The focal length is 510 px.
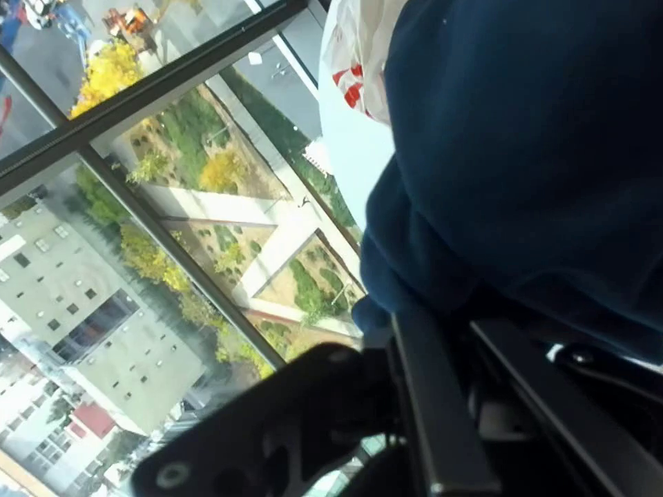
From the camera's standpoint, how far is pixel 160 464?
0.082 m

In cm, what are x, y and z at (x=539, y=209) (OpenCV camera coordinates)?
(5.4, -1.0, 13.1)

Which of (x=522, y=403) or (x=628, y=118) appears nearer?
(x=522, y=403)

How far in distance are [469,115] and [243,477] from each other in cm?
10.0

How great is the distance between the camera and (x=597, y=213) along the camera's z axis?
0.129m

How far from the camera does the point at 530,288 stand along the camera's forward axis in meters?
0.138

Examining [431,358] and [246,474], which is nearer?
[246,474]

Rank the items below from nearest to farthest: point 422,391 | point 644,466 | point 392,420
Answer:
1. point 644,466
2. point 422,391
3. point 392,420

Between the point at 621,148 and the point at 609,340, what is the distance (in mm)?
55

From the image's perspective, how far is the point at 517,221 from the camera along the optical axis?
0.434ft

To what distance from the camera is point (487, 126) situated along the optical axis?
0.129 metres

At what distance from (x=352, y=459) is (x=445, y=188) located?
2.84 inches

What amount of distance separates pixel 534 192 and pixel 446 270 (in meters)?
0.031

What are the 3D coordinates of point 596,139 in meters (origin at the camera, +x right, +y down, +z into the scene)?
(0.066, -0.027, 0.126)

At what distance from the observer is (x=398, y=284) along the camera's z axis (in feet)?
0.486

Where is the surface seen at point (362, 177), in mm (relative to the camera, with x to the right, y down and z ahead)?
(62, -140, 1003)

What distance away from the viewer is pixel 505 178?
0.426 feet

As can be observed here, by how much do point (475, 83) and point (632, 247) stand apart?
0.191 feet

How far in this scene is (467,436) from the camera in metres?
0.085

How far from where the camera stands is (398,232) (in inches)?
5.73

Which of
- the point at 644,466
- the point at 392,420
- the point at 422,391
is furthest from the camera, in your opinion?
the point at 392,420

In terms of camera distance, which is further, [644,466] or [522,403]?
[522,403]

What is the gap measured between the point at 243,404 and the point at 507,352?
0.197ft
